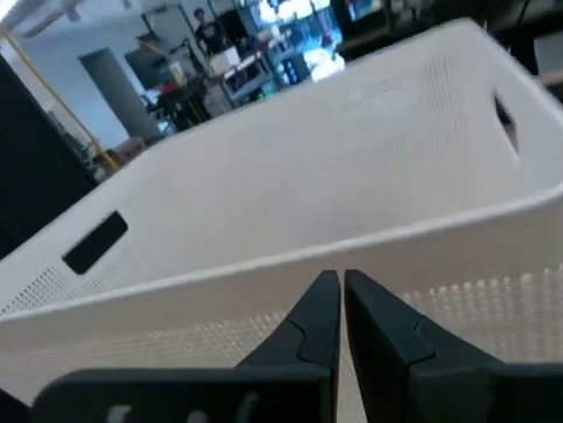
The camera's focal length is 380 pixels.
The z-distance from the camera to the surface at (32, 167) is 2.05 m.
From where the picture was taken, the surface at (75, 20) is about 4.62 m away.
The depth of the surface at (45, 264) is 0.32 m.
